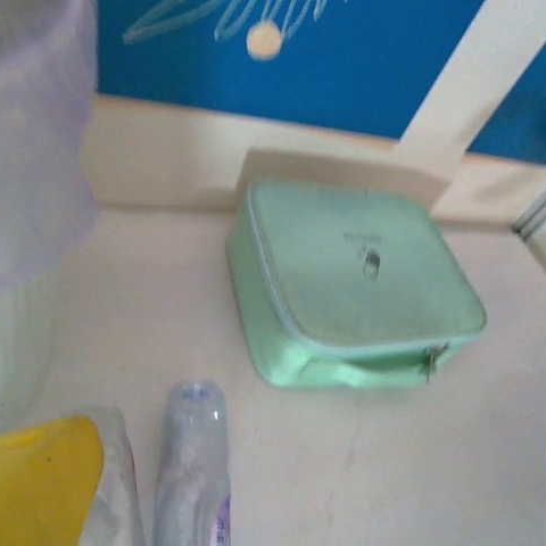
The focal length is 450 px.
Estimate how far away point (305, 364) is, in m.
0.418
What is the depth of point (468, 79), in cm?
56.1
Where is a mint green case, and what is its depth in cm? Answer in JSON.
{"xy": [355, 296], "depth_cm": 44.8}
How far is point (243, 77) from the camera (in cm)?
46.6
